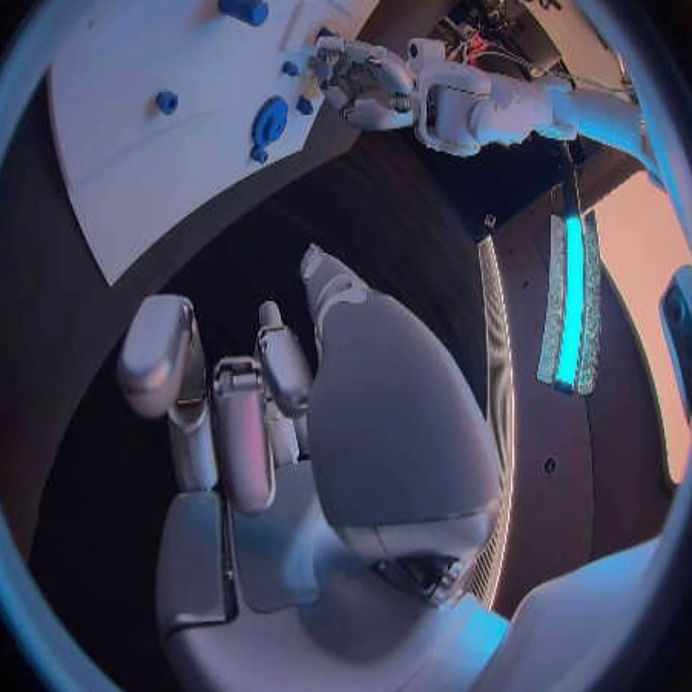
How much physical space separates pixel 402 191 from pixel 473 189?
141.7cm

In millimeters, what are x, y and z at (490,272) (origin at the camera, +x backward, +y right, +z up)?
(-1998, 1659, 654)

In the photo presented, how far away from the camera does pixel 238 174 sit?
0.238m

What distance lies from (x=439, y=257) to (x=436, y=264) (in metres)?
0.124

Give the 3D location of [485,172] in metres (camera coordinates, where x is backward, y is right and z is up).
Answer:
(-1.842, 1.720, 1.643)

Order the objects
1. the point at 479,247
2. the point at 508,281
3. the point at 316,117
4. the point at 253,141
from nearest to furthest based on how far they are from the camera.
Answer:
the point at 253,141, the point at 316,117, the point at 508,281, the point at 479,247

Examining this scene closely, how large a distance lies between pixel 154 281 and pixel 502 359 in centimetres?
203.3

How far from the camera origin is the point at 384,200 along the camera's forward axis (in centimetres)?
121.7

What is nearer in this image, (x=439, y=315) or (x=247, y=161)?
(x=247, y=161)

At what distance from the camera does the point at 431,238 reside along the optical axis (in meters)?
1.482

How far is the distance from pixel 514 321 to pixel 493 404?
0.666 metres

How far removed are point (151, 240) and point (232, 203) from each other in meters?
0.166

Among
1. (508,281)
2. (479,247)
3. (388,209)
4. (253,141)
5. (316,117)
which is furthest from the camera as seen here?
(479,247)

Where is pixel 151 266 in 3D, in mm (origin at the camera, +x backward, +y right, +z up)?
(-185, -250, 81)

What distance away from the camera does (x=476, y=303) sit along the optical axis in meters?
1.736

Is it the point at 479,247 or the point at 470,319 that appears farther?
the point at 479,247

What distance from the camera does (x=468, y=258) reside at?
6.354 feet

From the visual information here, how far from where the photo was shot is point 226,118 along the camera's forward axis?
0.474 feet

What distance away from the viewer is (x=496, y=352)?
1.543 m

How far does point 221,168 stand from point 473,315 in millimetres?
1902

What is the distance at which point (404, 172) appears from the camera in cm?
156.9

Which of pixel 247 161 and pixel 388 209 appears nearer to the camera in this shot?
pixel 247 161

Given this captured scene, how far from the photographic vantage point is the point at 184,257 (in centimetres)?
25.3
